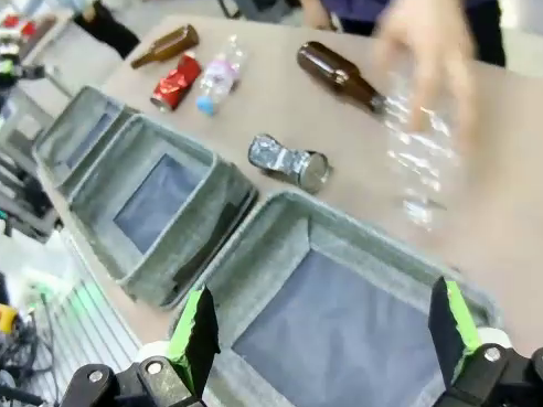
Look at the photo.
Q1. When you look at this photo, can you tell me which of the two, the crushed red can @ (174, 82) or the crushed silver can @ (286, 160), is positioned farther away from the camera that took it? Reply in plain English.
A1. Given the crushed red can @ (174, 82) and the crushed silver can @ (286, 160), the farther one from the lens is the crushed red can.

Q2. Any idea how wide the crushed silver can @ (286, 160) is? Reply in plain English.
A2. Edge to edge, the crushed silver can @ (286, 160) spans 4.1 centimetres.

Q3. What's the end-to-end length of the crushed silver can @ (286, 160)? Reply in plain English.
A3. Lengthwise, the crushed silver can @ (286, 160) comes in at around 11.4 centimetres.

